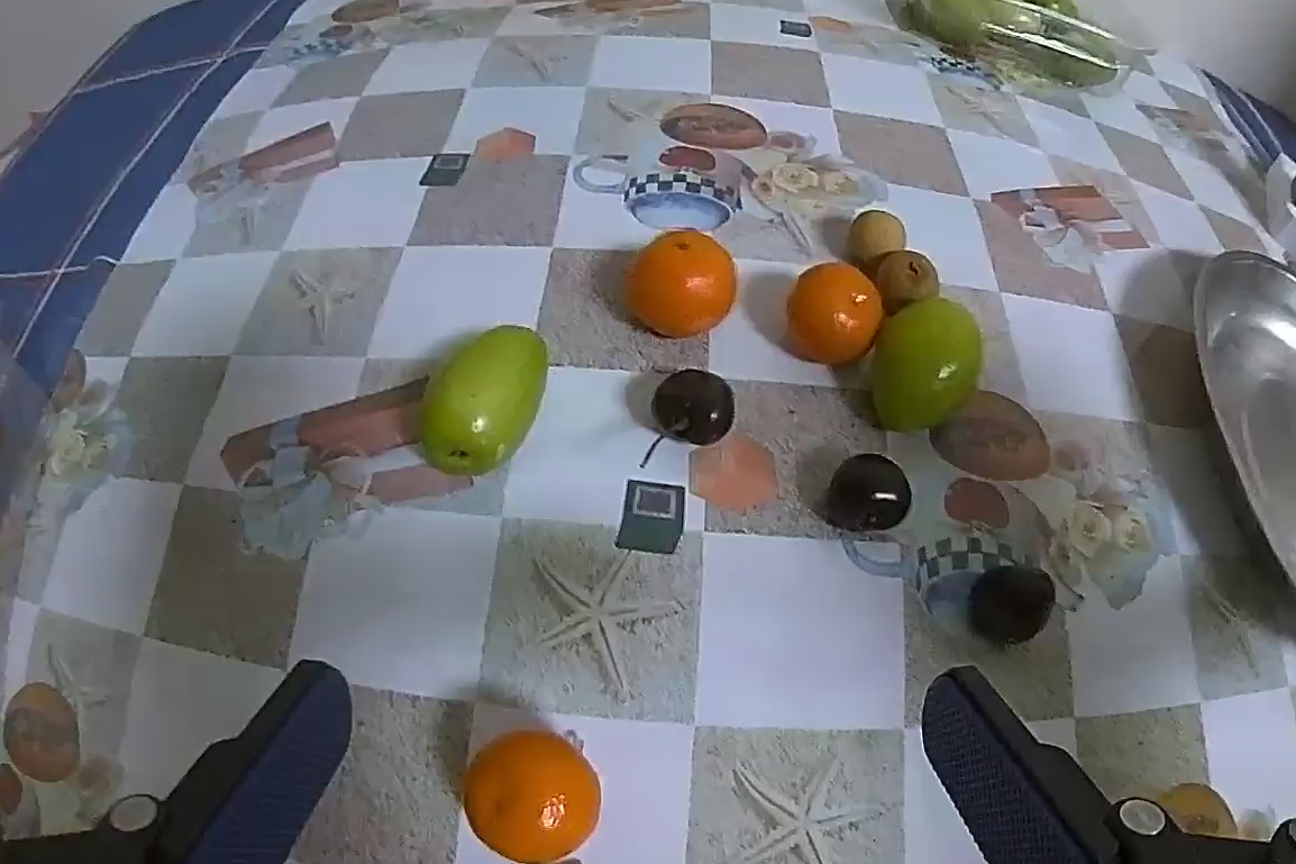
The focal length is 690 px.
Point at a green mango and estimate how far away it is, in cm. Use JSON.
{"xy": [478, 406], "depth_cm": 21.2}
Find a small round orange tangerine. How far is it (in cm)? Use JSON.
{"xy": [833, 303], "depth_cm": 23.3}
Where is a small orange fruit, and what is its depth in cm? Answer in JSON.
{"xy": [528, 785], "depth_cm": 16.0}
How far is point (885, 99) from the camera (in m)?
0.338
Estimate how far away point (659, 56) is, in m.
0.352
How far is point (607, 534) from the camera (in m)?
0.225
